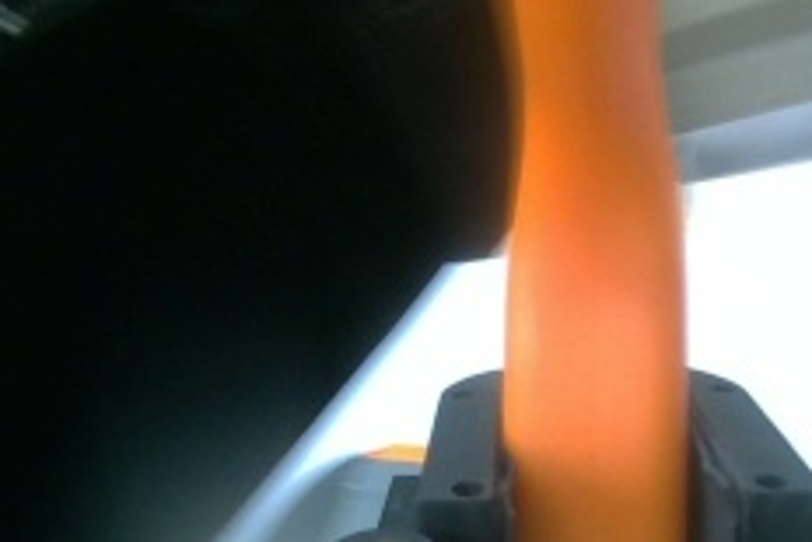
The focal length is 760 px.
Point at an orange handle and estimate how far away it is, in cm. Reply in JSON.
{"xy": [589, 232], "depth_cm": 8.9}
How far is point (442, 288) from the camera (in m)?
0.559
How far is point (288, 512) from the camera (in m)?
0.391
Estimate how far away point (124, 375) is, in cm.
92.4
